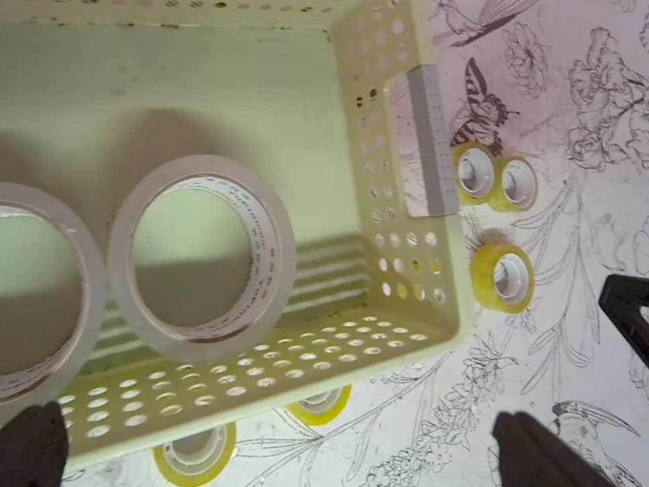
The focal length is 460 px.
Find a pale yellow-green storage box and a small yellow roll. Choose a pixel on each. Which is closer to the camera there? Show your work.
Pale yellow-green storage box: at (85, 43), depth ≈ 27.1 cm
Small yellow roll: at (474, 162), depth ≈ 36.9 cm
Compare the depths: 27.1 < 36.9
Closer: pale yellow-green storage box
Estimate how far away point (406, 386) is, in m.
0.324
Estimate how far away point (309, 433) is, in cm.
29.4
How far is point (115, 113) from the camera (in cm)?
27.1
